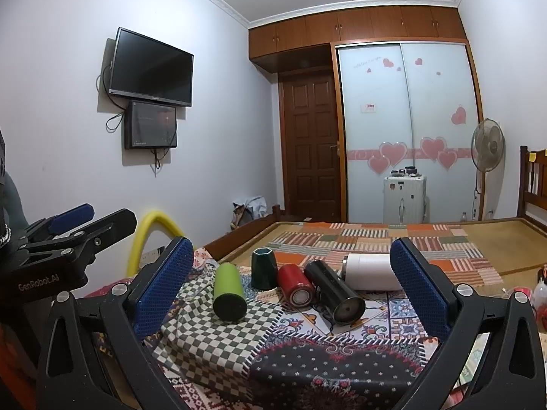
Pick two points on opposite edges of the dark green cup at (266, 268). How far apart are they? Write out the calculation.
Real size ≈ 6.3 cm
Opposite edges: (251, 270), (278, 268)
Size in the image = sqrt((278 - 251)^2 + (270 - 268)^2) = 27 px
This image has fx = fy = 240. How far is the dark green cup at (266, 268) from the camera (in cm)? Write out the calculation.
Depth = focal length * real size / size in the image = 240 * 6.3 / 27 = 56.0 cm
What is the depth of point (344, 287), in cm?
39.1
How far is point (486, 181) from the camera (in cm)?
165.9
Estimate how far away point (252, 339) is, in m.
0.324
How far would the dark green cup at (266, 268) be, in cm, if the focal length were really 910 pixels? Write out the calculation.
Depth = focal length * real size / size in the image = 910 * 6.3 / 27 = 212.3 cm
